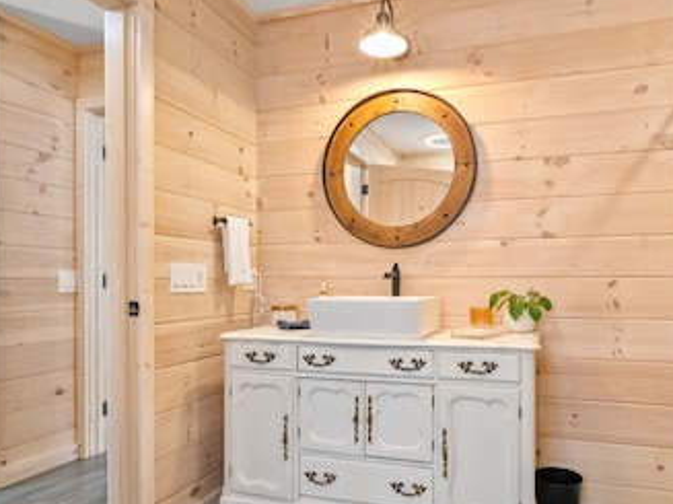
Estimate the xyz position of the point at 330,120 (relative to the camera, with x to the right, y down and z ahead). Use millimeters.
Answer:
(-7, -677, 2674)

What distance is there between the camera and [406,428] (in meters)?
1.91

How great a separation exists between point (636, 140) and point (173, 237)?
6.70ft

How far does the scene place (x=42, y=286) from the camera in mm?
3121

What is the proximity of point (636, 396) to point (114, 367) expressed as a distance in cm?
215

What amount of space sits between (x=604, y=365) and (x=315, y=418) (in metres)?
1.27

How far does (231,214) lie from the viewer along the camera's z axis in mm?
2617

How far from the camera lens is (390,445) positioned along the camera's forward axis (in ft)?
6.35

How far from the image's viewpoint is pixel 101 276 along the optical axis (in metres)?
3.39

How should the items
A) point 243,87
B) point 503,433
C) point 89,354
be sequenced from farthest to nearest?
point 89,354, point 243,87, point 503,433

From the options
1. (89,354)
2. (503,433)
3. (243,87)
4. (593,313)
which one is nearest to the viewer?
(503,433)

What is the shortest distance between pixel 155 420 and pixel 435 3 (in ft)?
7.48

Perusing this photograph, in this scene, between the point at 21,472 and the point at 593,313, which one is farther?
the point at 21,472

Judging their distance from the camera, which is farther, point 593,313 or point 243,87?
point 243,87

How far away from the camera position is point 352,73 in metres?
2.63

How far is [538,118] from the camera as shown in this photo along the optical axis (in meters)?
2.24

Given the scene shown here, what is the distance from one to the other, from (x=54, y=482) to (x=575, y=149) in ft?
10.4

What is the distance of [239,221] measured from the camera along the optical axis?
8.26 feet

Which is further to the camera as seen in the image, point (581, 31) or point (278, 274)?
point (278, 274)

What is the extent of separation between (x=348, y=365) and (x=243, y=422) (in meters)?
0.56

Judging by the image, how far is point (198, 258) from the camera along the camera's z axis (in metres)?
2.39

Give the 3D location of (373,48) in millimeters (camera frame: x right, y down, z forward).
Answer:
(188, -911, 2307)

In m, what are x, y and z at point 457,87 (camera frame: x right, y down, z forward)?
(0.61, -0.79, 2.41)
